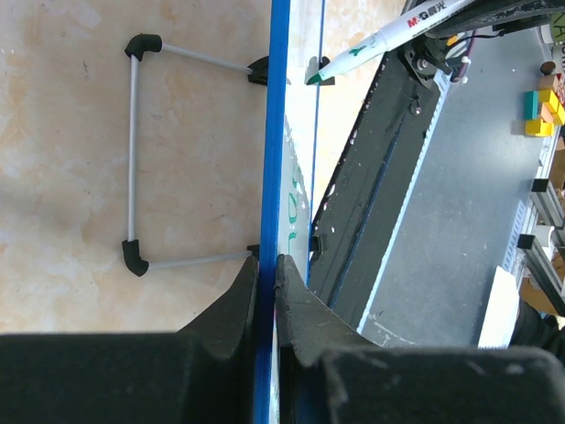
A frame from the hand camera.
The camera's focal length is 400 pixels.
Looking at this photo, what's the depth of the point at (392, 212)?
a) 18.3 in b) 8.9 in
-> a
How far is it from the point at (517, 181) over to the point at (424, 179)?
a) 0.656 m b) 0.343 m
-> b
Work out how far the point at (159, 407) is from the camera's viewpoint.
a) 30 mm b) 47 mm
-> a
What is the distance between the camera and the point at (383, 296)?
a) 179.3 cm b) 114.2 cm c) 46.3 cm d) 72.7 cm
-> c
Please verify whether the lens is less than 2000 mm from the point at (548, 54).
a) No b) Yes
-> b
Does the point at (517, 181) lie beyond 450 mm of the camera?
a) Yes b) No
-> a
